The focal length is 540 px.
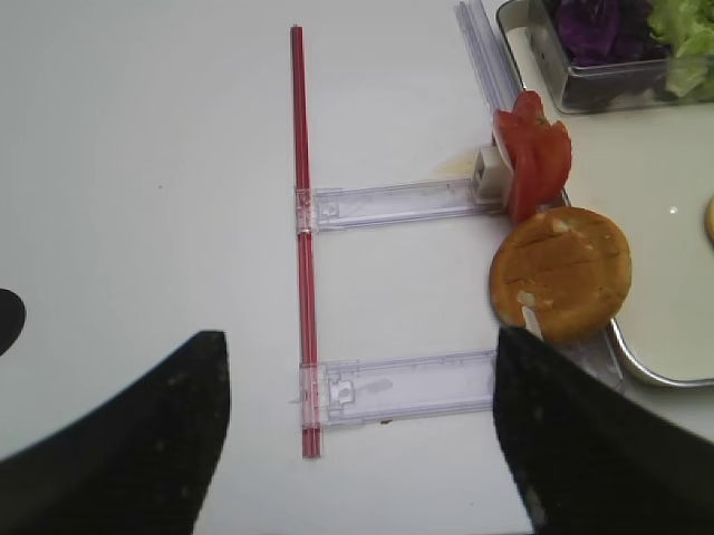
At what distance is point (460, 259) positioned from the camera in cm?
38.4

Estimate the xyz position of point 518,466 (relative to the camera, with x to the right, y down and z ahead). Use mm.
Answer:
(31, 43, 106)

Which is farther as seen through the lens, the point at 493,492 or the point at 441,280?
the point at 441,280

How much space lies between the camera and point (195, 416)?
99mm

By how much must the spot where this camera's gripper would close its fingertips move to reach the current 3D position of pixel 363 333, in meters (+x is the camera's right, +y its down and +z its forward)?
(0.002, 0.032, 0.236)

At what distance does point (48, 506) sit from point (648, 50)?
50.3cm

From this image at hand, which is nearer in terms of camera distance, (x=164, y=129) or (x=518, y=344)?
(x=518, y=344)

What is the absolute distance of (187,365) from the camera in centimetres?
9.8

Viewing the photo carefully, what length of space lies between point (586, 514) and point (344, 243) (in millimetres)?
323

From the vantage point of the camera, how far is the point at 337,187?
1.391 feet

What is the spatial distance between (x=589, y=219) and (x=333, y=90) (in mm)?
252

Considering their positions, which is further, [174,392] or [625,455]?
[174,392]

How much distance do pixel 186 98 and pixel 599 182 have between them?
35.2 centimetres

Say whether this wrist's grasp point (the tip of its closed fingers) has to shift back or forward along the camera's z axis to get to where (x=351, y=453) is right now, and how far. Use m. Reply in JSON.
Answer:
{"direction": "forward", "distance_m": 0.197}

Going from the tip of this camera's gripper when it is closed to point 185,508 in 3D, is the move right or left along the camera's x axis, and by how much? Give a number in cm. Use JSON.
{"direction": "left", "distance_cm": 3.1}

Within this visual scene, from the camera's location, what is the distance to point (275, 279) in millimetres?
383

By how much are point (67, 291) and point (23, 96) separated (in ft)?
0.74

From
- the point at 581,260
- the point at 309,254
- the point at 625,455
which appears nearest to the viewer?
the point at 625,455

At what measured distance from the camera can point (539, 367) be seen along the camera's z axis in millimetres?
96

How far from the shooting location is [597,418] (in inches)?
3.12

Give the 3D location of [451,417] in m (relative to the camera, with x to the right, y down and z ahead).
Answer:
(0.055, 0.104, 0.326)

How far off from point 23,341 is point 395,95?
339 mm

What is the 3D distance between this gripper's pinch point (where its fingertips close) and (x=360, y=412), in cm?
22.2

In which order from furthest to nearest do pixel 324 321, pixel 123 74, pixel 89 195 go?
pixel 123 74 > pixel 89 195 > pixel 324 321

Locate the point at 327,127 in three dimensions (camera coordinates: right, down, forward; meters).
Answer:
(-0.026, -0.096, 0.460)

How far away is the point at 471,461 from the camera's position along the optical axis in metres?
0.31

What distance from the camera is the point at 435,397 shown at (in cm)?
33.2
